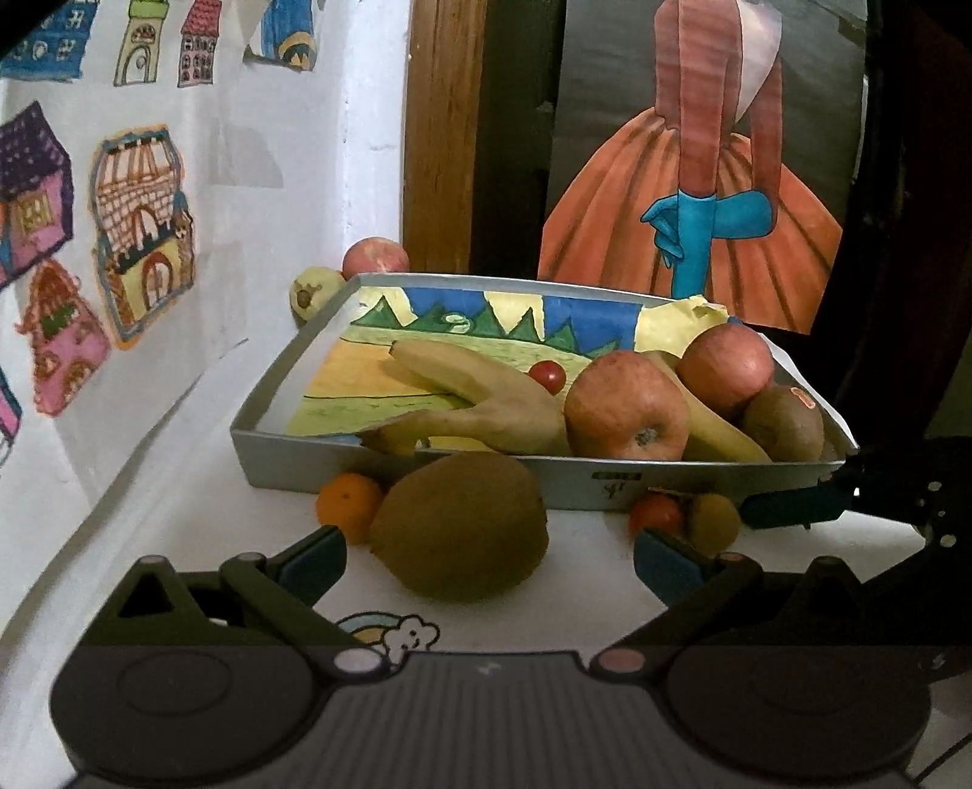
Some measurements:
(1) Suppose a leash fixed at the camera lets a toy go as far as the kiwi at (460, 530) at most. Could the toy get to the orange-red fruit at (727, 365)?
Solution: no
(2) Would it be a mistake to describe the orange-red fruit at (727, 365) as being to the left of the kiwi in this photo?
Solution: yes
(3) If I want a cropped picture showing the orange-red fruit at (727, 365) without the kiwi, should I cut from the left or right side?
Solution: left
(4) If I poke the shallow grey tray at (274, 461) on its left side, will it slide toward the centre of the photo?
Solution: yes
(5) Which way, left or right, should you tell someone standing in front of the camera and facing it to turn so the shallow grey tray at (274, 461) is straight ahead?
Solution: right
